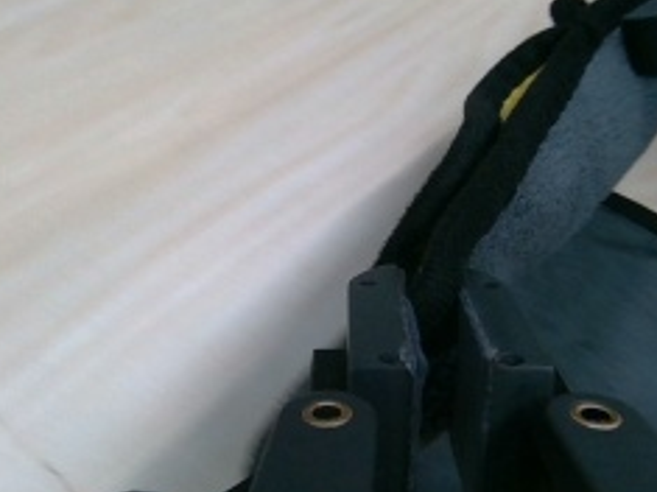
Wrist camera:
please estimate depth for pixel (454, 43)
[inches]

~12.7 inches

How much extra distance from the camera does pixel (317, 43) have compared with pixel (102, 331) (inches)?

~4.1 inches

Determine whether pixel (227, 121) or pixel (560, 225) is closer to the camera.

pixel (560, 225)

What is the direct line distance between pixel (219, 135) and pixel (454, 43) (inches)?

~5.6 inches

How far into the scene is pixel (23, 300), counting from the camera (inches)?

~8.2 inches

